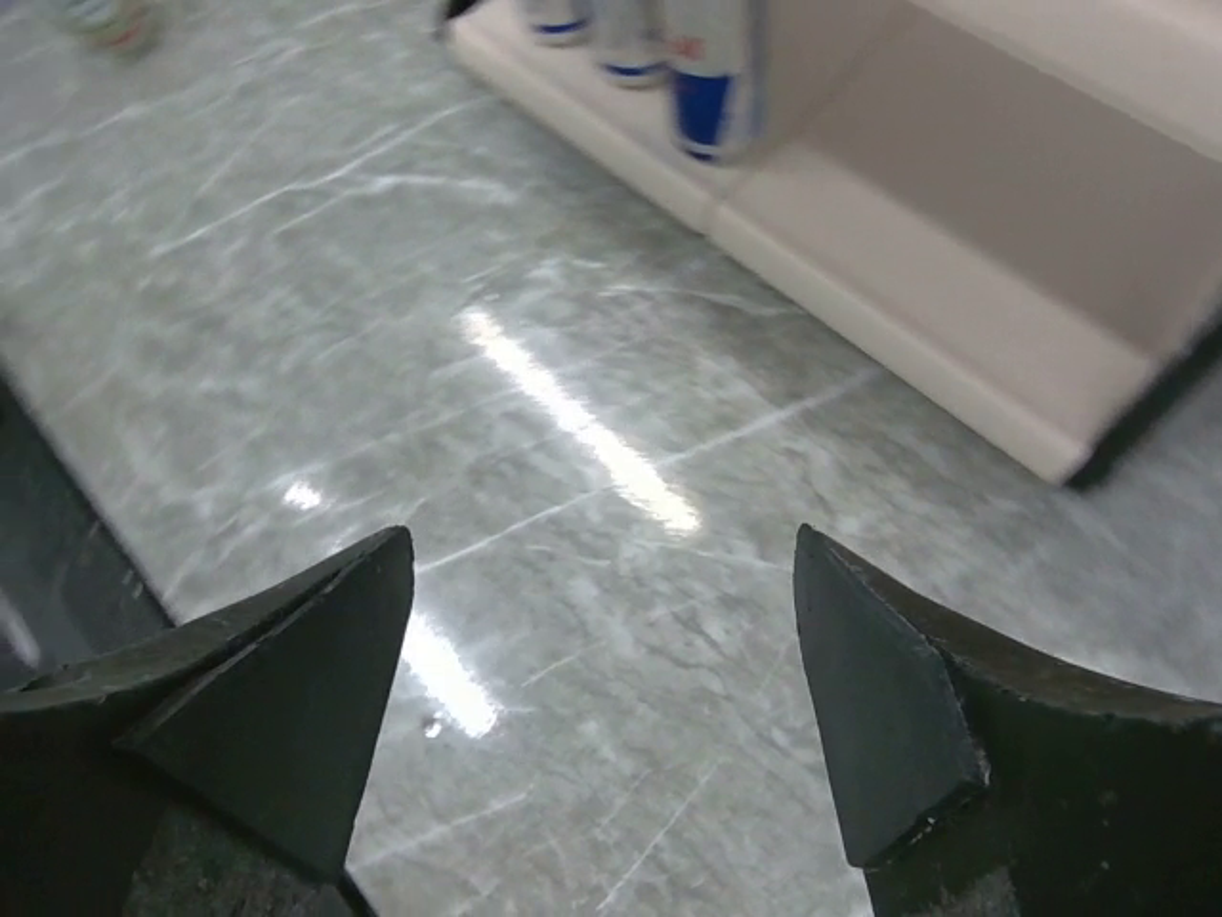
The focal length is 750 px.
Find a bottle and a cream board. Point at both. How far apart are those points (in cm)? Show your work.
Bottle: pixel (715, 37), depth: about 35.1 cm
Cream board: pixel (1003, 237), depth: about 39.3 cm
Difference in the image plane: about 17.7 cm
Depth difference = 39.3 - 35.1 = 4.2 cm
Total distance = sqrt(difference in the image plane^2 + depth difference^2) = sqrt(17.7^2 + 4.2^2) = 18.2 cm
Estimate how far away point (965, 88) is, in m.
0.426
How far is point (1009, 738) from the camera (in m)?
0.065
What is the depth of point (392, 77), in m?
0.521
